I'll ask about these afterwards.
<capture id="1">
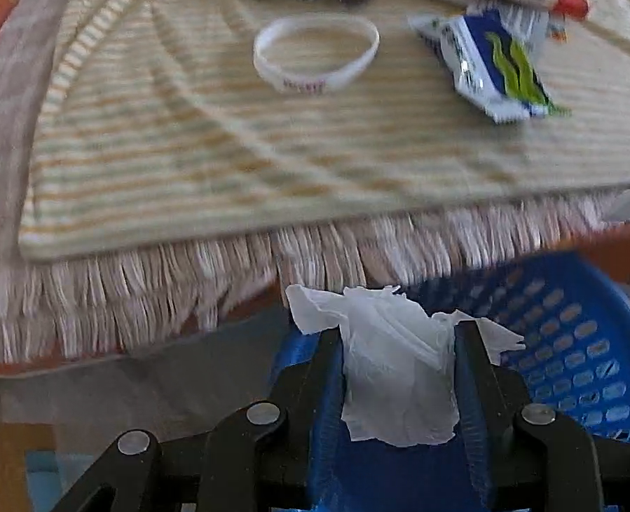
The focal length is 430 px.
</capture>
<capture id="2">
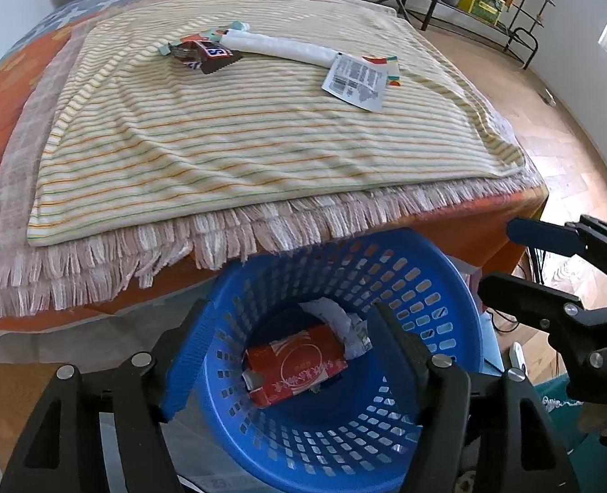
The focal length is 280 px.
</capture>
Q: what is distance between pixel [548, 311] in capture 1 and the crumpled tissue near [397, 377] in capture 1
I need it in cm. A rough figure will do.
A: 23 cm.
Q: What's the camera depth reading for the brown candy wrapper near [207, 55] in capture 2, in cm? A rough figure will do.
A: 19 cm.
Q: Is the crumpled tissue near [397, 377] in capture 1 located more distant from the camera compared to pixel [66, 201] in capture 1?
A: No.
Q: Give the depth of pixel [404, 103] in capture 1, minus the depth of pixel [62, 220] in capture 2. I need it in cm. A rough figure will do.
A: 8 cm.
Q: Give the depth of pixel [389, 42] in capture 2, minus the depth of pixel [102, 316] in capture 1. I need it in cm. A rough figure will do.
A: 15 cm.
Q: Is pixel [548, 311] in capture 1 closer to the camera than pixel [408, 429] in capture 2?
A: No.
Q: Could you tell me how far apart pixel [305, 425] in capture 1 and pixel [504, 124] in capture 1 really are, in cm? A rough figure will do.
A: 20 cm.
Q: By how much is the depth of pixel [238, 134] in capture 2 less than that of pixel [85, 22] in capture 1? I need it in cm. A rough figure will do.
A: 5 cm.
